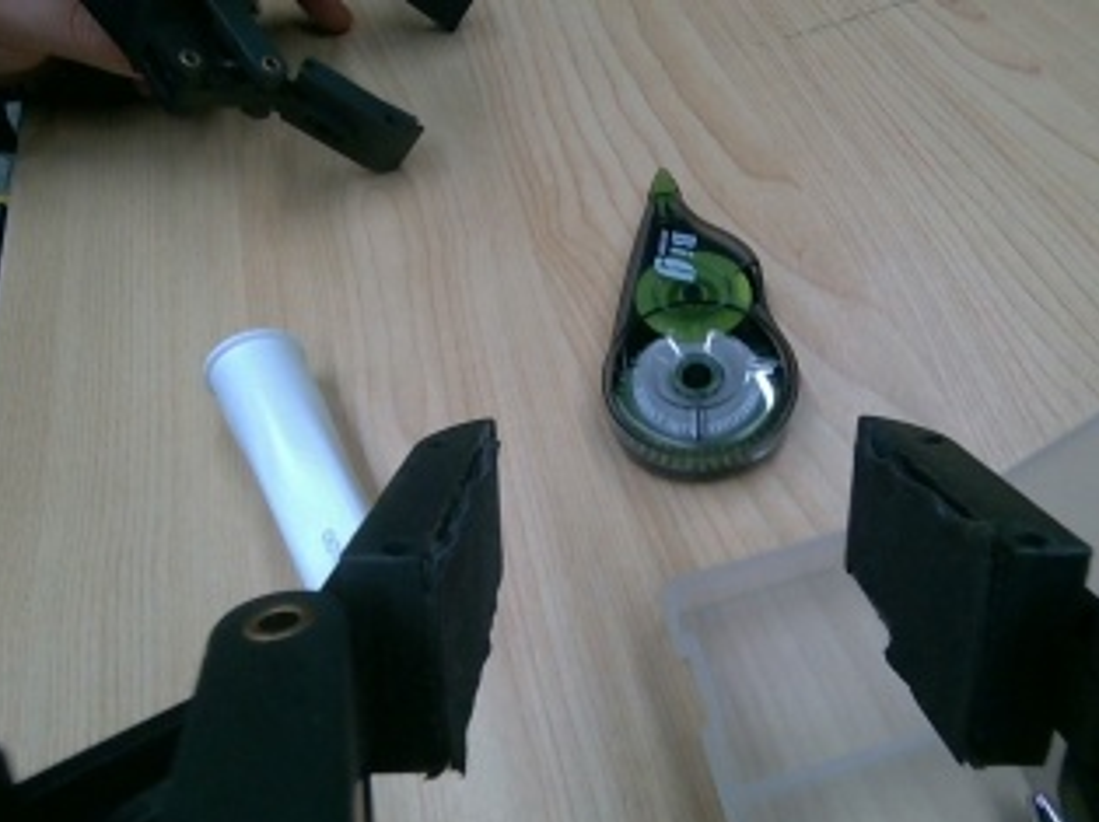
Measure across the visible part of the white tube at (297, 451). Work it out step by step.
Physical span ≈ 2.1 cm
Edge pixels: (252, 472), (335, 434)
Apparent span = √((335 - 252)² + (472 - 434)²) = 91 px
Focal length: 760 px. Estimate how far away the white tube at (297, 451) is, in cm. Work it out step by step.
Depth = focal length · physical span / apparent span = 760 · 2.1 / 91 = 17.5 cm
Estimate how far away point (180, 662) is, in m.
0.180
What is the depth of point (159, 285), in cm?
24.5
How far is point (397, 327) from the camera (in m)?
0.226
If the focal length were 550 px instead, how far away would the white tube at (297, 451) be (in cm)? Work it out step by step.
Depth = focal length · physical span / apparent span = 550 · 2.1 / 91 = 12.7 cm
